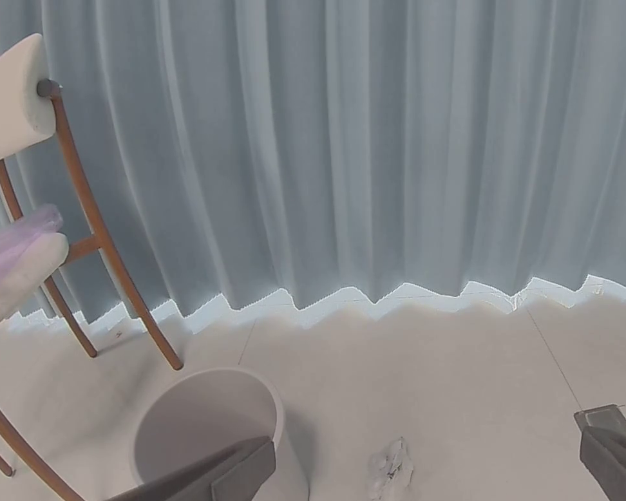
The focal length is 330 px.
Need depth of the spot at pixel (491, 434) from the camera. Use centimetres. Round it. 55 cm
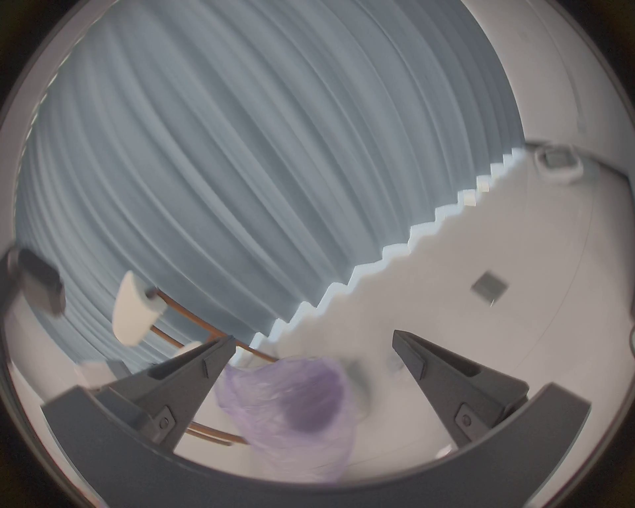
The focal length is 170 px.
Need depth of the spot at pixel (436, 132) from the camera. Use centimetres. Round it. 58 cm
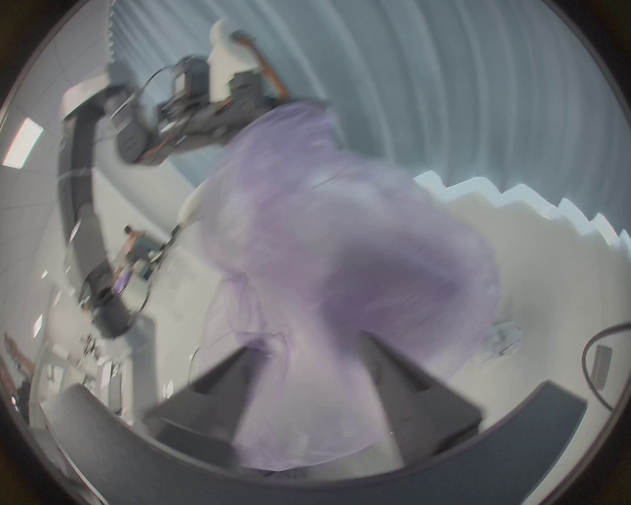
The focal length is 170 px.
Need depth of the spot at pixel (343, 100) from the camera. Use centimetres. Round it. 48 cm
